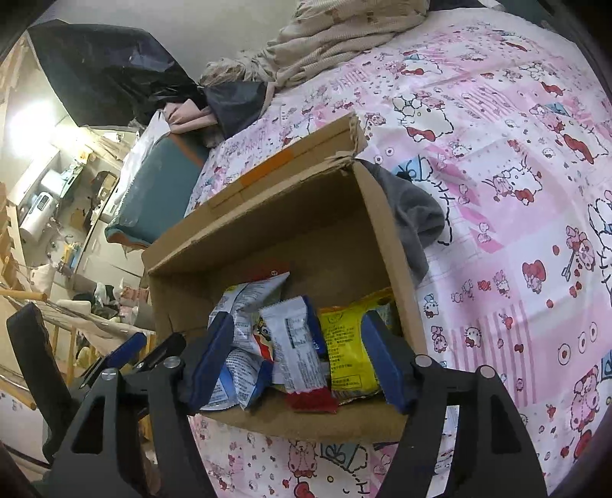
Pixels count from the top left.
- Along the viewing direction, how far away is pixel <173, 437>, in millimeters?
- It's 43 millimeters away.
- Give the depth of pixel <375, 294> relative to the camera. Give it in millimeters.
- Its depth is about 201 millimeters.
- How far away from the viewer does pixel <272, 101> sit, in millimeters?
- Estimated at 747 millimeters.
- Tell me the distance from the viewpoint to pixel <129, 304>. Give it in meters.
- Looks like 1.839 meters.
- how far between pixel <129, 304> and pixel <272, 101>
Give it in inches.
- I get 85.2 inches.
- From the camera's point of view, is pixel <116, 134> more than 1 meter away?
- yes
